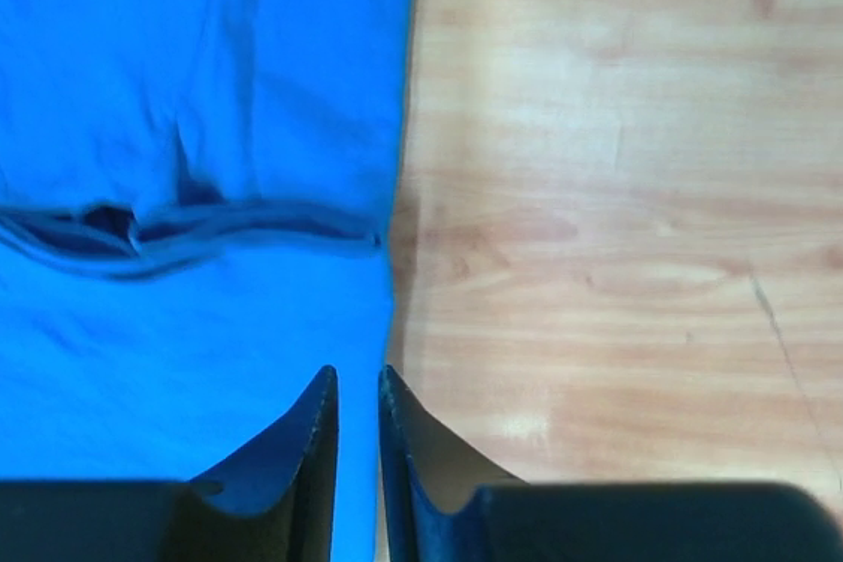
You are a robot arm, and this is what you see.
Would the hand remain short of the blue cloth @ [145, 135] following a 0.2 meters forward move along its axis? (yes/no) No
Do we move right or left to line up with the blue cloth? left
